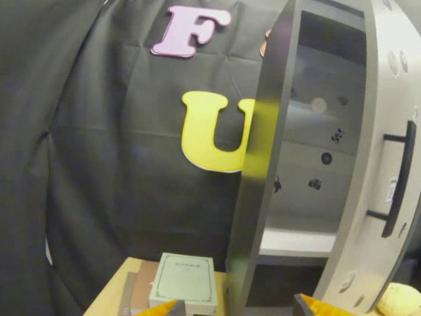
Q1. Which lies at a shorter distance from the camera: the surface at (334, 198) or the surface at (138, 227)?
[1] the surface at (334, 198)
[2] the surface at (138, 227)
A1. 1

Q2. Which lies at a shorter distance from the camera: the surface at (82, 143) or the pale shelf located at (298, 241)?
[1] the pale shelf located at (298, 241)
[2] the surface at (82, 143)
A2. 1

Q3. Which lies at a shorter distance from the camera: the dark cabinet located at (256, 210) or the surface at (190, 272)?
[1] the surface at (190, 272)
[2] the dark cabinet located at (256, 210)
A3. 2

Q4. Which lies at a shorter distance from the camera: the surface at (357, 148) or the surface at (134, 176)?
[1] the surface at (357, 148)
[2] the surface at (134, 176)
A4. 1

Q5. Is the surface at (296, 108) less than 200 cm out from the lens?
[1] Yes
[2] No
A5. 1

